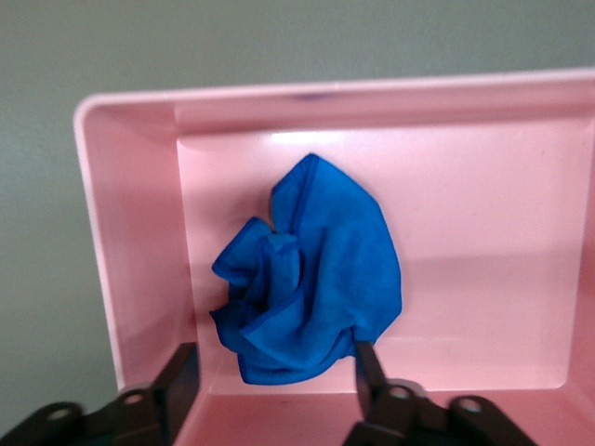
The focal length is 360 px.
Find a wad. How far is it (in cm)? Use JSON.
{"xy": [312, 278], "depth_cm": 25.3}
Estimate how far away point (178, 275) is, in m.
0.266
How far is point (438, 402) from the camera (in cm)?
29.0
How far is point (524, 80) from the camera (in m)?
0.151
